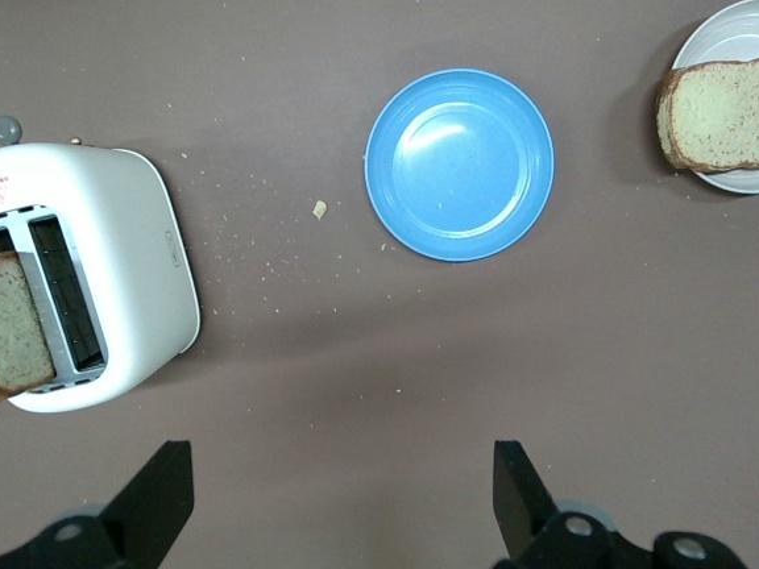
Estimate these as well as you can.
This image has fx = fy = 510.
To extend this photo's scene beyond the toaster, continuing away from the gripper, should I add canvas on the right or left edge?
Left.
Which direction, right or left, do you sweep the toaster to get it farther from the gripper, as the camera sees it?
Left.
